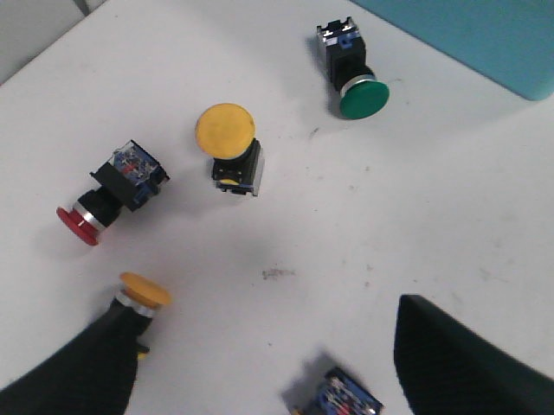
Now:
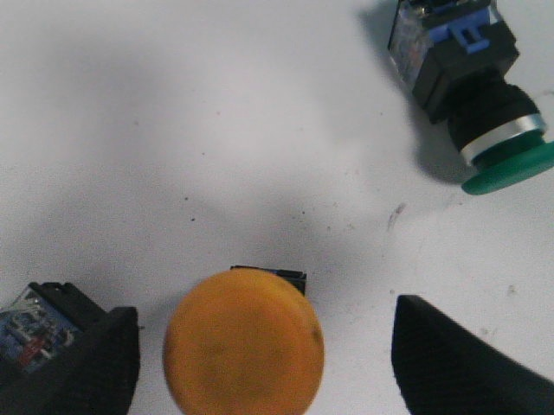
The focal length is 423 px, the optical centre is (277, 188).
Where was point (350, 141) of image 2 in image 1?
[294, 97]
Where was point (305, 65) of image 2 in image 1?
[276, 62]
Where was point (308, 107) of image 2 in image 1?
[275, 81]
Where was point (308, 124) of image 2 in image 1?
[275, 89]
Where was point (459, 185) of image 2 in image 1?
[347, 120]
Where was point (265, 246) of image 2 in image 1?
hidden
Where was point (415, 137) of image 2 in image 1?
[327, 97]
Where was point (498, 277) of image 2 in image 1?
[361, 162]
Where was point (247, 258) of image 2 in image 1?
hidden
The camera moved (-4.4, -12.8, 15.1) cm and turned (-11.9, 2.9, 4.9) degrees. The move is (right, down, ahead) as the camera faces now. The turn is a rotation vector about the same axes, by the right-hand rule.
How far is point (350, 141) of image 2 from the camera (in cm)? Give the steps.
Match in image 1: (294, 97)
Lens distortion: small
With the camera's turn undone = (294, 97) rotated by (11.9, -2.9, -4.9) degrees = (261, -1)
Shift in y = -1 − 141 = -142 px
Pixels from centre = -1 − 188 = -189 px
Depth = (focal length × move down − pixels from centre × move ahead) ÷ shift = (423 × (-12.8) − (-189) × 15.1) ÷ (-142) = (-5414.4 − (-2853.9)) ÷ (-142) = -2560.5 ÷ (-142) = 18.0 cm
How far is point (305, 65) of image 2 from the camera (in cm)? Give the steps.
Match in image 1: (276, 62)
Lens distortion: small
With the camera's turn undone = (276, 62) rotated by (11.9, -2.9, -4.9) degrees = (238, -40)
Shift in y = -40 − 65 = -105 px
Pixels from centre = -40 − 188 = -228 px
Depth = (focal length × move down − pixels from centre × move ahead) ÷ shift = (423 × (-12.8) − (-228) × 15.1) ÷ (-105) = (-5414.4 − (-3442.8)) ÷ (-105) = -1971.6 ÷ (-105) = 18.8 cm
